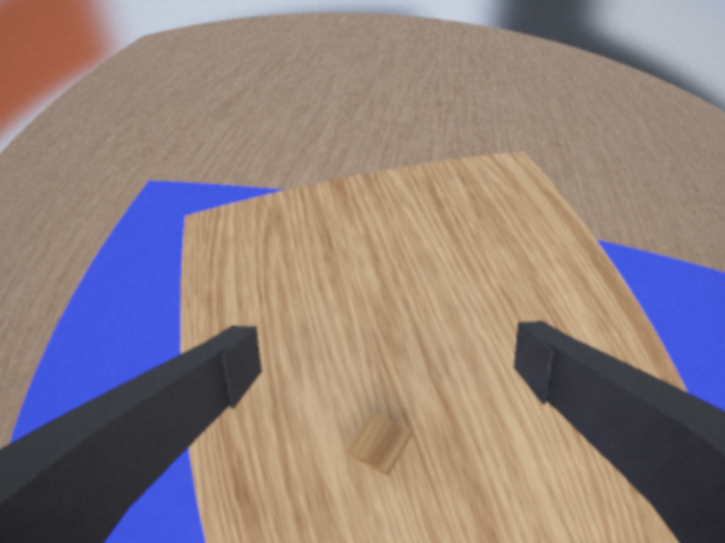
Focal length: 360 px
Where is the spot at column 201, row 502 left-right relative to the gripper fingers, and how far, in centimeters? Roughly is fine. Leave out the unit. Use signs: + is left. +13
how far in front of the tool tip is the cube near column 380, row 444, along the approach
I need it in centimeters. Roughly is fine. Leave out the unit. 7
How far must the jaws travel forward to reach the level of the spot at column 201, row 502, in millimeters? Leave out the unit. 51
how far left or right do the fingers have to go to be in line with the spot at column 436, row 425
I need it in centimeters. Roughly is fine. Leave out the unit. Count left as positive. -4
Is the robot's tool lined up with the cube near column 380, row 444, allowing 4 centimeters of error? no
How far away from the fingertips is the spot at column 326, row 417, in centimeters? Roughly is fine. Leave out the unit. 15
